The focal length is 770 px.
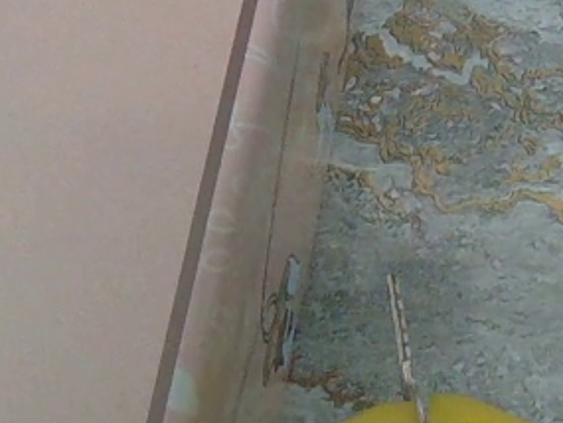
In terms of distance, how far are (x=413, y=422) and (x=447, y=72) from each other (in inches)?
3.76

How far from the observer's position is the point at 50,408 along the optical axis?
0.241ft

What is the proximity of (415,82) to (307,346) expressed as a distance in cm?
6.0

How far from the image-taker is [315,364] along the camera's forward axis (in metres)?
0.159

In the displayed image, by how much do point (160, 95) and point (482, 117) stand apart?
9.5cm

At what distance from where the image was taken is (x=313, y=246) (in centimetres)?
15.7

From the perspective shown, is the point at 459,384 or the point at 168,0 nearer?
the point at 168,0

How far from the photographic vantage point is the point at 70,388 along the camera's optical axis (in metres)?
0.073

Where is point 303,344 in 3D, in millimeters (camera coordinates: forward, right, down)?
(160, 5, 27)

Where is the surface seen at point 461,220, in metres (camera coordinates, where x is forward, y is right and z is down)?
(0.159, 0.038, 0.002)

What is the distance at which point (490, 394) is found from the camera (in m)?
0.153

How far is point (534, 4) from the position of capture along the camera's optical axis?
0.162 metres

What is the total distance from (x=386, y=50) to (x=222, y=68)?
88mm

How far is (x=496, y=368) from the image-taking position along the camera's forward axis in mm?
154

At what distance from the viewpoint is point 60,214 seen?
0.077 metres

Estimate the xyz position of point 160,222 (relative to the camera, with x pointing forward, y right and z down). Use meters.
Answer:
(0.077, -0.011, 0.001)

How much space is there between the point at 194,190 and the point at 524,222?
9.6 centimetres

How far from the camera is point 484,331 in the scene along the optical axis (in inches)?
6.10

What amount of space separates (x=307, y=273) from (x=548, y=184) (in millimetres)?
53

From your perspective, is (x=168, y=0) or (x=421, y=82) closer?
(x=168, y=0)
